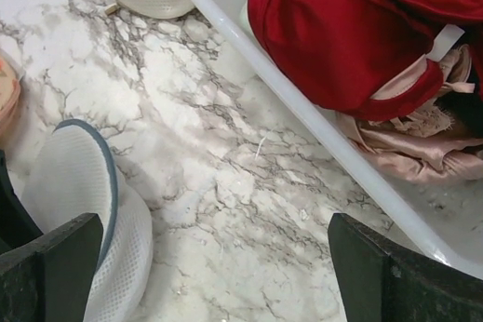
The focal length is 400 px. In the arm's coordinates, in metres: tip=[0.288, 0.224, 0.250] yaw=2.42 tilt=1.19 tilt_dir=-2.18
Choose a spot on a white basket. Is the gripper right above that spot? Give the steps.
White basket: pixel (478, 225)
Spot straight below the gripper: (291, 262)
Offset right in the picture ≈ 0.150 m
Offset up in the picture ≈ 0.022 m
Picture right, in the arm's axes = (cos(yaw), sin(yaw)) = (cos(2.42), sin(2.42)) = (-0.751, 0.661)
Picture up, in the arm's axes = (-sin(yaw), cos(yaw)) = (-0.661, -0.751)
Move = offset right * picture right + offset up * picture up = 0.150 * (-0.751, 0.661) + 0.022 * (-0.661, -0.751) = (-0.127, 0.083) m
Target = tip + move = (0.288, 0.224) + (-0.127, 0.083) = (0.161, 0.307) m
Length of the move = sqrt((-0.127)^2 + 0.083^2) = 0.152 m
Lined up (within 0.02 m)? 0.152 >= 0.02, so no
